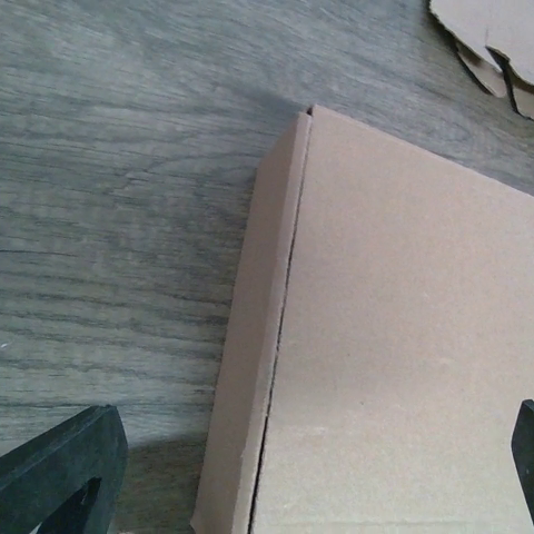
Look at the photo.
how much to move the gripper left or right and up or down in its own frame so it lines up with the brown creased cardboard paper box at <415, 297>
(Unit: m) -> Move the gripper 0.044 m to the right and 0.022 m down.
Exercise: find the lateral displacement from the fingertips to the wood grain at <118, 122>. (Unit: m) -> Maybe 0.100 m to the left.
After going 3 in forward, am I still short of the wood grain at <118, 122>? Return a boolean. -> true
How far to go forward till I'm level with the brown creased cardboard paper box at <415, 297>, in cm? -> Looks like 10.2 cm.
